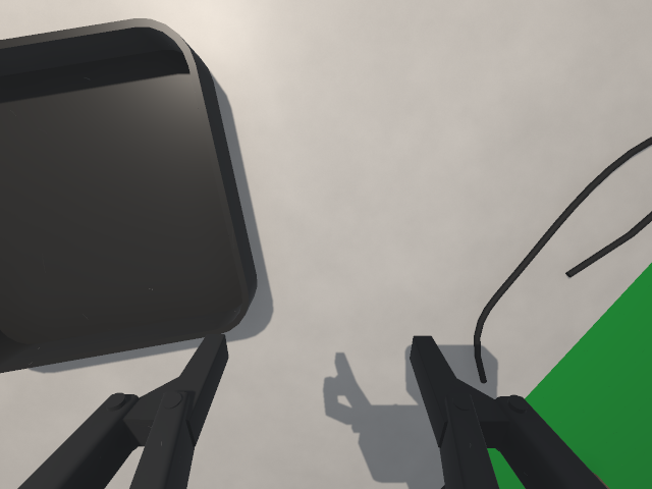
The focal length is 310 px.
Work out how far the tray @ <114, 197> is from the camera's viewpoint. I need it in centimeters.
23.9 centimeters.
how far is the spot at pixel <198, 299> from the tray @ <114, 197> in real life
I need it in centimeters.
10.1 centimeters.
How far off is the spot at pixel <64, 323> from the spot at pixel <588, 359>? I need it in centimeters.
152.1 centimeters.
